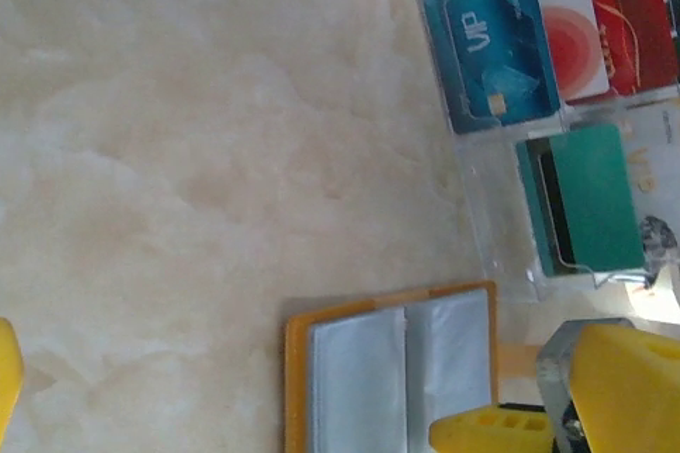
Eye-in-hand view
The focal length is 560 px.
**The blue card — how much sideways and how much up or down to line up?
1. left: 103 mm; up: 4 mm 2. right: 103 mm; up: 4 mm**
2.

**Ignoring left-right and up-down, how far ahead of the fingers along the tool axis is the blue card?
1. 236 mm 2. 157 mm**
1.

